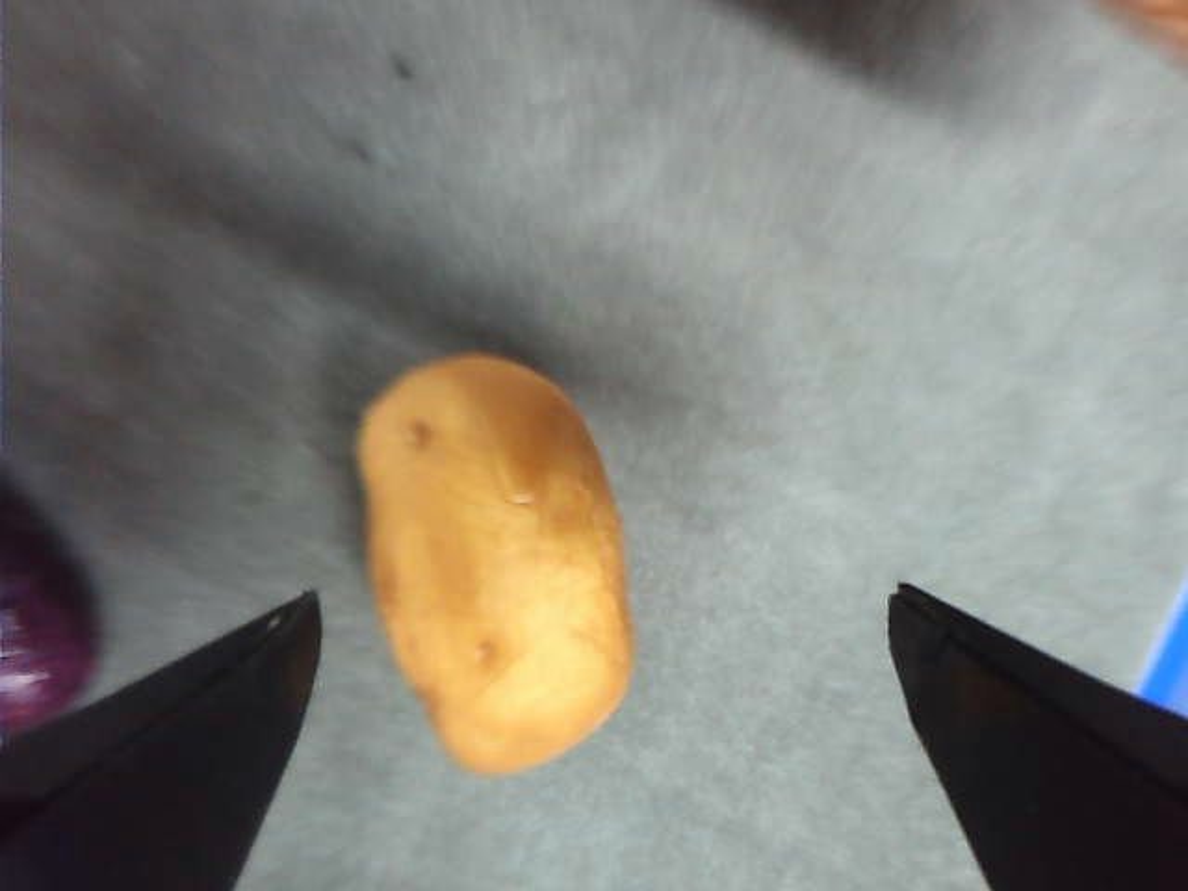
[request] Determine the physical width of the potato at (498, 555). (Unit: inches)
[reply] Close to 2.2 in.
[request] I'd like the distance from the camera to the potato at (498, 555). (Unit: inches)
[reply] 6.9 in.
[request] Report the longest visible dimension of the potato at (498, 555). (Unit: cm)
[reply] close to 9.1 cm
